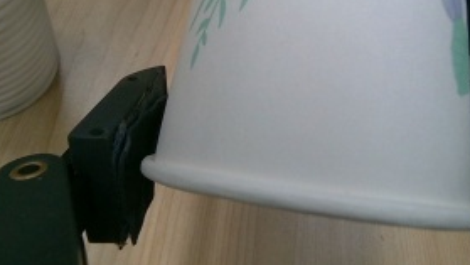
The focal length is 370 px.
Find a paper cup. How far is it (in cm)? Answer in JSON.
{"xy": [317, 124], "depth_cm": 6.1}
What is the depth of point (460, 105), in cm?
6.8
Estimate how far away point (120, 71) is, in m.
0.214
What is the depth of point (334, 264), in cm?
19.0
